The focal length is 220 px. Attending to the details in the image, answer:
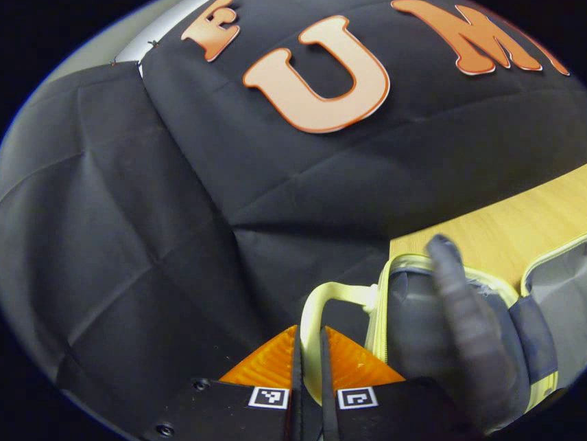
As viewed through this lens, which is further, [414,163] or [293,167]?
[293,167]

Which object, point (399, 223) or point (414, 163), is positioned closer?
point (414, 163)

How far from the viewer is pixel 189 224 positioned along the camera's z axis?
0.557 meters

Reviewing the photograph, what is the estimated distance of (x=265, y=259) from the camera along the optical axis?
0.684 metres

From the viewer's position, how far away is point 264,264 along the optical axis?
68.4 centimetres

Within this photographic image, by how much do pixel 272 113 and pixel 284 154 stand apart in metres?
0.130

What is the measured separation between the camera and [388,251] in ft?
2.126

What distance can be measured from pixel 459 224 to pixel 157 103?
105.3 cm

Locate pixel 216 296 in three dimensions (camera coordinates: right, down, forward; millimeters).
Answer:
(-208, 223, 525)

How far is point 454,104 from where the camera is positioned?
1.082ft

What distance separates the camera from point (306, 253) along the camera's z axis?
26.91 inches

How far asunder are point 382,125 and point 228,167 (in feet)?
1.441

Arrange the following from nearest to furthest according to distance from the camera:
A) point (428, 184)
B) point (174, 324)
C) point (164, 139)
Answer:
point (174, 324), point (428, 184), point (164, 139)

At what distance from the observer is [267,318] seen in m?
0.618

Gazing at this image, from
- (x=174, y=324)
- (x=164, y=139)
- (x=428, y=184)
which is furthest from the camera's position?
(x=164, y=139)

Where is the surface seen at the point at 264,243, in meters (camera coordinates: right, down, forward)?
(-0.093, 0.082, 0.685)

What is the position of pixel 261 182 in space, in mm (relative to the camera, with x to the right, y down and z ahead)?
(-90, -122, 606)

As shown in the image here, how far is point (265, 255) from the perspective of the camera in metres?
0.684

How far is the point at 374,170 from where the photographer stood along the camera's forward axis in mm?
504

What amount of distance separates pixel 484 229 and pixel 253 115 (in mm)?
689

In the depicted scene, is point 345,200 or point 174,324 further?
point 345,200

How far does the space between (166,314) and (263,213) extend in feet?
1.364

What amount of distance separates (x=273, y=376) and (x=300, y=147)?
0.539 m
